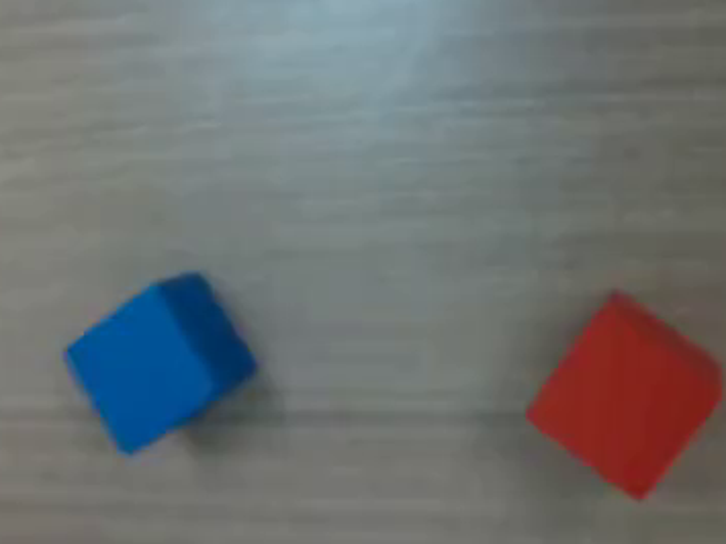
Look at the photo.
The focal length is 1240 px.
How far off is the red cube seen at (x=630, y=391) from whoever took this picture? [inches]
It's 8.8 inches away.
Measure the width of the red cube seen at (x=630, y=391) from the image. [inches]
Around 1.0 inches across.
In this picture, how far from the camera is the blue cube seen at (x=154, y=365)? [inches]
About 9.9 inches.
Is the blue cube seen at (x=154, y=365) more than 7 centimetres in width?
nope
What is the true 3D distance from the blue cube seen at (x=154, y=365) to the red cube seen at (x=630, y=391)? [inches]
The distance is about 3.7 inches.
